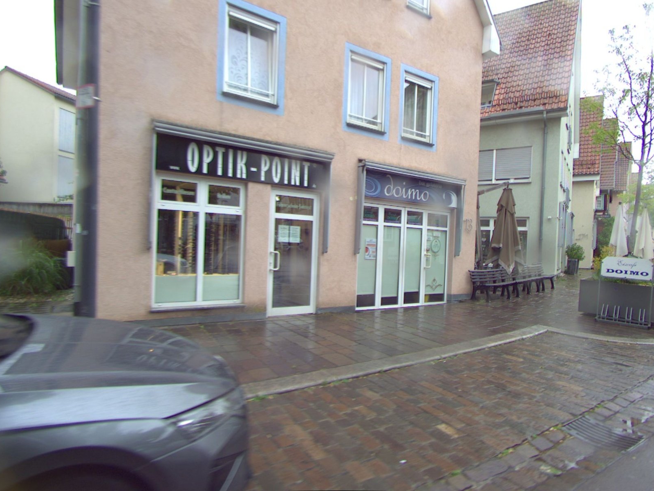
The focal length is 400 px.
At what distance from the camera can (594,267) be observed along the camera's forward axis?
8.71m

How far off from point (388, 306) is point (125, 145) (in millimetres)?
5876

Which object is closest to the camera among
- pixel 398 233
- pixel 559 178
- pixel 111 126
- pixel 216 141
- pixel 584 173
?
pixel 111 126

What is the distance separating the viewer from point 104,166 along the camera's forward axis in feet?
19.0

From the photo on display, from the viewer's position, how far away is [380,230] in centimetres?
879

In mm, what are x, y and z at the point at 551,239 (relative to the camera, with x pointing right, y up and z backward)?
(8906, 204, -15635)

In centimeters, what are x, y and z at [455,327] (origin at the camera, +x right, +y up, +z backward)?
(323, -197, -993)

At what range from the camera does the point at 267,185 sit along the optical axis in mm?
7173

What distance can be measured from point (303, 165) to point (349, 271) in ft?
7.34

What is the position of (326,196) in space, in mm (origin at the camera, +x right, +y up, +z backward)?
(-7, 909, -7738)

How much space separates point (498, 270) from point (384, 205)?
14.9ft

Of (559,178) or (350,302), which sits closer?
(350,302)

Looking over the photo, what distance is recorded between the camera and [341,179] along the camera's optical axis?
26.3 feet

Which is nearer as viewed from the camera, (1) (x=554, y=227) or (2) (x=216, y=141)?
(2) (x=216, y=141)

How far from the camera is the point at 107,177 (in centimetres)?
579

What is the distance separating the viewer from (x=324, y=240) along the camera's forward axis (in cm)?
771

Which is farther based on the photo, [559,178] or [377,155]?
[559,178]

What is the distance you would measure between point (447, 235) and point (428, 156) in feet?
6.39

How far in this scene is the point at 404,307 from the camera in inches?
363

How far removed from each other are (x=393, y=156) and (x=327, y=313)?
3545 millimetres

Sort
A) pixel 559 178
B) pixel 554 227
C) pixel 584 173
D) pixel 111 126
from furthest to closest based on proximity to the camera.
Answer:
pixel 584 173 > pixel 559 178 > pixel 554 227 > pixel 111 126

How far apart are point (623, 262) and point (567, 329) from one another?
225cm

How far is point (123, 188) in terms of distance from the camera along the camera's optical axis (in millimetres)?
5931
